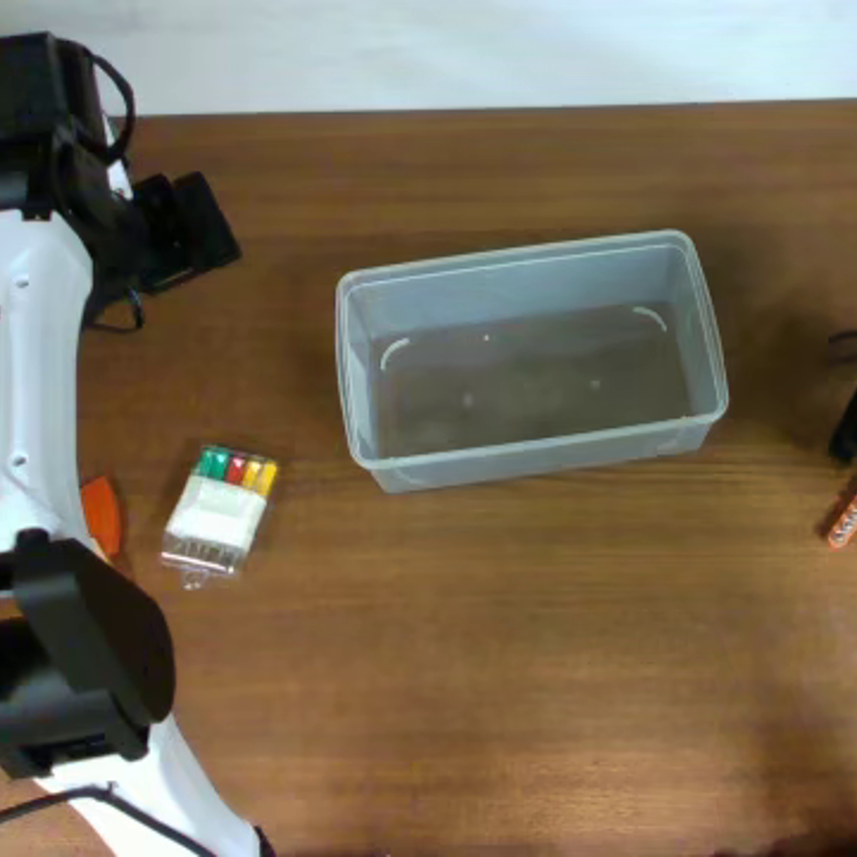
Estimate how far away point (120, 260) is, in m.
0.671
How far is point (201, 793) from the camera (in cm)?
62.7
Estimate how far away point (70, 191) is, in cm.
55.8
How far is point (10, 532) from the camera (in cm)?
46.0
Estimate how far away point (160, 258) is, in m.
0.726
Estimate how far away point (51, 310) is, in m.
0.523
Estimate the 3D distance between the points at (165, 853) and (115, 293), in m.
0.355
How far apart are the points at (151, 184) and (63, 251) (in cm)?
20.7
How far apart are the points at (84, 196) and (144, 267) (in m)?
0.151
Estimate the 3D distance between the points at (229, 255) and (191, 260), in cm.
3.0
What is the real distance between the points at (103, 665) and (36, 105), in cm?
32.2
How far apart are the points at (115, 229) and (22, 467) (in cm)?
21.8
